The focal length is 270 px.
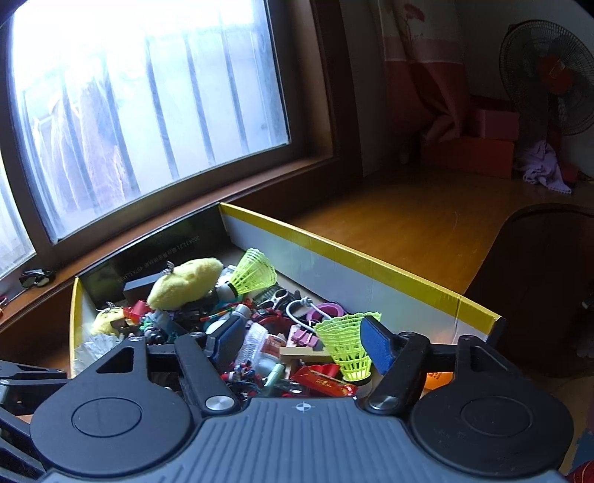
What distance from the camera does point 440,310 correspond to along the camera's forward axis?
0.766ft

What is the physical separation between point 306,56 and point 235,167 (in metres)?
0.36

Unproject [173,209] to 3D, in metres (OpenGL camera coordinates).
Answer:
(-0.283, 0.097, -0.561)

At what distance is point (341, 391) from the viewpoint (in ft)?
0.73

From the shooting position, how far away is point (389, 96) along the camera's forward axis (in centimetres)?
68.9

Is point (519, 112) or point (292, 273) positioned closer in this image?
point (292, 273)

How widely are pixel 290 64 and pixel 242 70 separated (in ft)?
0.44

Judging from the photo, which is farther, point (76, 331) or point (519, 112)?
point (519, 112)

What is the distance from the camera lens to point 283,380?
0.24 meters

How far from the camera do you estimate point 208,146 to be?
63.1cm

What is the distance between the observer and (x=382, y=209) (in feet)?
2.03

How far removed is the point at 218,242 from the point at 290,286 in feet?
0.71

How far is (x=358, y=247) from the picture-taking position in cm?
50.1

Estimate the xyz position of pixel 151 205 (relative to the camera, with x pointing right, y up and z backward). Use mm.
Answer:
(-334, 106, -546)

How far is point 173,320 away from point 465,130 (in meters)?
0.94

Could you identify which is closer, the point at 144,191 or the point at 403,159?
the point at 144,191

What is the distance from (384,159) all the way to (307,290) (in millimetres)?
623

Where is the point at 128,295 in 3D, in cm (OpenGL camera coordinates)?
(-28.1, -6.8, -38.2)

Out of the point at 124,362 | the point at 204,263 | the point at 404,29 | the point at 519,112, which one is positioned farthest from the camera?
the point at 519,112

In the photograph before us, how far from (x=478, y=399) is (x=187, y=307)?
32.1cm

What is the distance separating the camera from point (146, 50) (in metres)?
0.45

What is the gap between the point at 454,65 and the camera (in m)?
0.60

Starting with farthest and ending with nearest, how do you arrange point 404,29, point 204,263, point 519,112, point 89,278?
point 519,112
point 404,29
point 89,278
point 204,263
